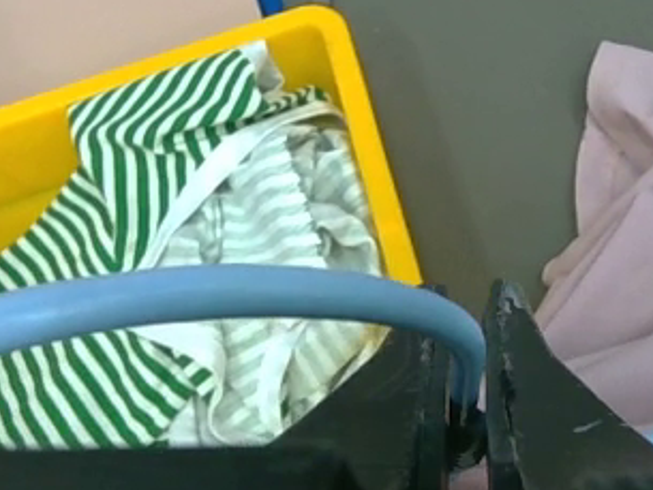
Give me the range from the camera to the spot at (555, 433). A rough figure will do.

about 8 cm

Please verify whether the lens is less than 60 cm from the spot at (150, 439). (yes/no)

yes

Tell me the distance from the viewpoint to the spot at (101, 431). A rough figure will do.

about 38 cm

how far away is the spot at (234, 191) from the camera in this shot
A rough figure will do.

about 37 cm

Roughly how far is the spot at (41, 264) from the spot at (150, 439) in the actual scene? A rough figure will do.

about 11 cm

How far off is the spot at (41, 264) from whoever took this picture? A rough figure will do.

about 43 cm

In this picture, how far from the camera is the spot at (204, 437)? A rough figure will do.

about 37 cm

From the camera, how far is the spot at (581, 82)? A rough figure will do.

about 41 cm

